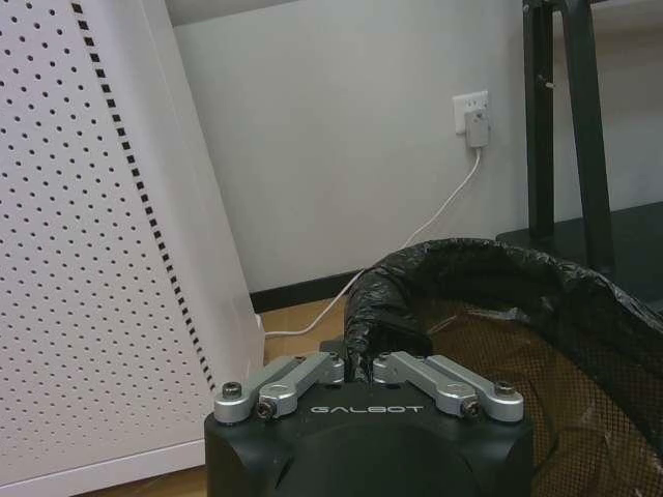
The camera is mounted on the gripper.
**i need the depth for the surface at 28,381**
0.48 meters or so.

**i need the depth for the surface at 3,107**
0.39 meters or so.

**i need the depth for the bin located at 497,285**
0.28 meters or so.

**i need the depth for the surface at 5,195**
0.41 meters or so.

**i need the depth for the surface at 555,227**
1.00 meters or so.

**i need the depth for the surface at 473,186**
1.02 meters or so.

